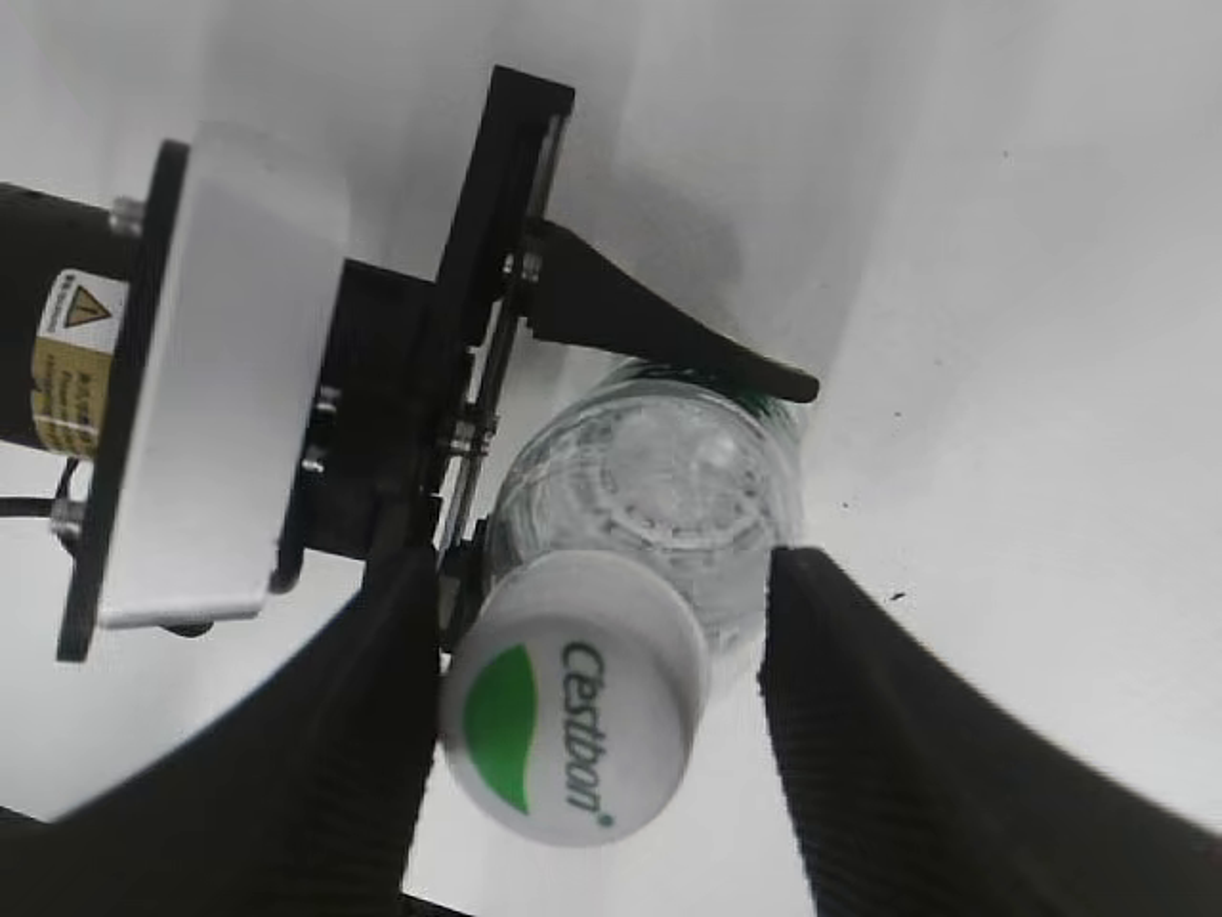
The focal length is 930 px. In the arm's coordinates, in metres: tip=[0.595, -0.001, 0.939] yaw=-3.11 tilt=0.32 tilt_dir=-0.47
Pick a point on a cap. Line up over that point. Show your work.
Cap: pixel (594, 734)
Spot straight below the gripper: (606, 620)
Gap right in the picture ≈ 0.004 m
Gap up in the picture ≈ -0.003 m
Picture right, in the arm's axes = (cos(yaw), sin(yaw)) = (cos(-3.11), sin(-3.11)) = (-1.000, -0.032)
Picture up, in the arm's axes = (-sin(yaw), cos(yaw)) = (0.032, -1.000)
Move = gap right * picture right + gap up * picture up = 0.004 * (-1.000, -0.032) + (-0.003) * (0.032, -1.000) = (-0.004, 0.003) m
Goal = tip + move = (0.595, -0.001) + (-0.004, 0.003) = (0.591, 0.002) m
Distance to move = sqrt((-0.004)^2 + 0.003^2) = 0.005 m
Already lined up (within 0.02 m)? 0.005 < 0.02, so yes
